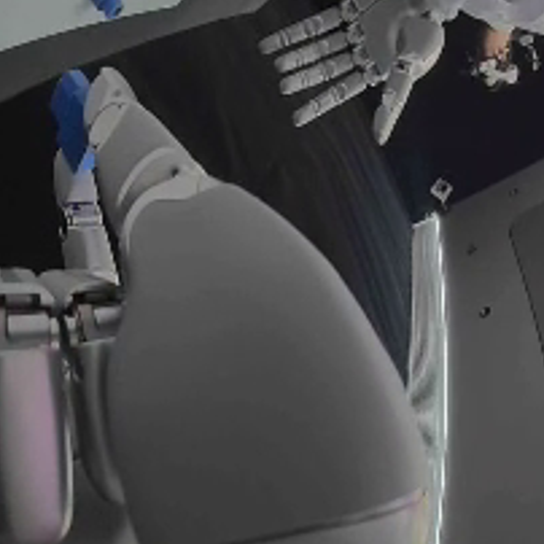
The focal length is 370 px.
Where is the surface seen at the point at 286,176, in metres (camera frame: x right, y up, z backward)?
(0.062, 0.290, -1.385)

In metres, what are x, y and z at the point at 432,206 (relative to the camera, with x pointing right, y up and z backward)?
(1.459, 0.440, -3.184)

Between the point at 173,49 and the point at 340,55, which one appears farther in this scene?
the point at 173,49

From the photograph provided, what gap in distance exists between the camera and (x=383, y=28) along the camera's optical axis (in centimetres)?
33.0

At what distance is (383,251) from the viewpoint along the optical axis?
2.342 metres

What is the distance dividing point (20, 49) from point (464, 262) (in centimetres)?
287.1

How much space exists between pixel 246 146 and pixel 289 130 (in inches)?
15.08

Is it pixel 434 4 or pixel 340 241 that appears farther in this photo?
pixel 340 241

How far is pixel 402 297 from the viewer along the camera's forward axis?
2.534 m

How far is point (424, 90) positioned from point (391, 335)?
4.942 ft

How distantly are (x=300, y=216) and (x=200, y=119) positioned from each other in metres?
0.551

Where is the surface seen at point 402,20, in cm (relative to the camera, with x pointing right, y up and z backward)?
(13.8, 18.7, -31.7)

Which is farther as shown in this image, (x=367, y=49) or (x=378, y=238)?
(x=378, y=238)

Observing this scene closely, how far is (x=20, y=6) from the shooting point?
15.6 cm

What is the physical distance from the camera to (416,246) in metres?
3.137

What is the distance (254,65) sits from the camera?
136.1 centimetres

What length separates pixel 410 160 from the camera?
2.979 m

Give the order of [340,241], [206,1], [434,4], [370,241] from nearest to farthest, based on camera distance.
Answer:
[434,4] → [206,1] → [340,241] → [370,241]

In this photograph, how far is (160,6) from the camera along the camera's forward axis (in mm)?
330

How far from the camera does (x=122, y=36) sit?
1.123 ft

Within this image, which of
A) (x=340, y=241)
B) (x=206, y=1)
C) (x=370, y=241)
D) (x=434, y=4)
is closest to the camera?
(x=434, y=4)

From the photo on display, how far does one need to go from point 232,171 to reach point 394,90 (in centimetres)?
82.7

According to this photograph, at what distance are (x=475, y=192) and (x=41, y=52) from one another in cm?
337.6
